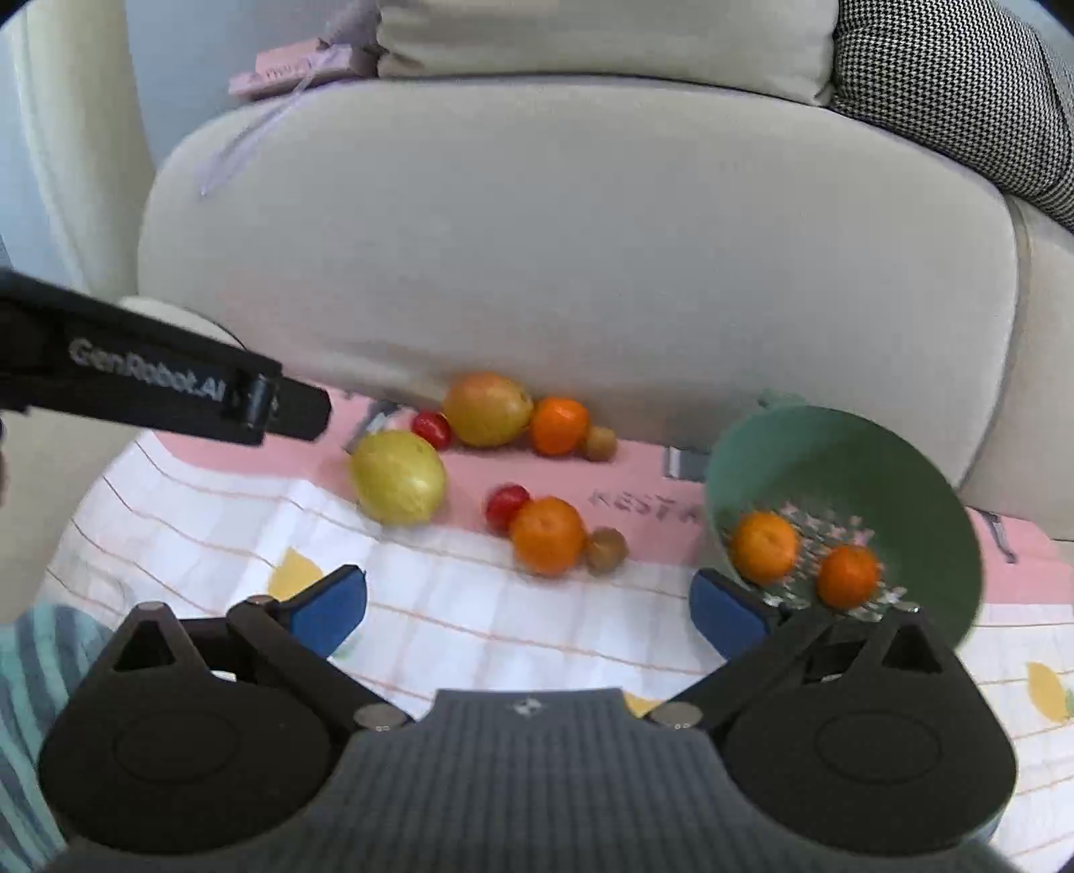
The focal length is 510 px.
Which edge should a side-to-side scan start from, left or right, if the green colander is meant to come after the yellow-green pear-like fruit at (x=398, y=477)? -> Left
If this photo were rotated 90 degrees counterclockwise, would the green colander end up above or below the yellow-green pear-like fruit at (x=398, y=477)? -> Above
